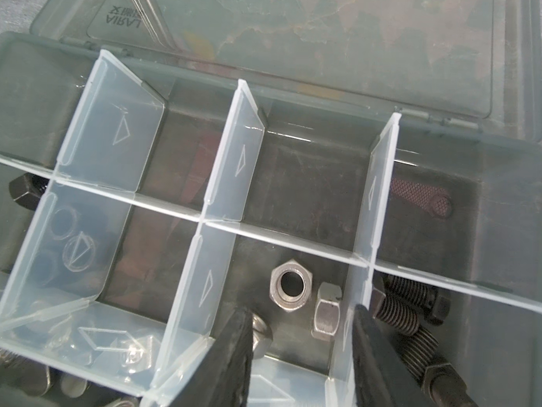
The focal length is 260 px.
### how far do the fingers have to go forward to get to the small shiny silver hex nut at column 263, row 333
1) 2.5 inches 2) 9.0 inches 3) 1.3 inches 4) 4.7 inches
3)

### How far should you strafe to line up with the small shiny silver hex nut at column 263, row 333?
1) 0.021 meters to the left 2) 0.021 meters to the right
1)

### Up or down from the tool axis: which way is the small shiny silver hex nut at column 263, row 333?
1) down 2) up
1)

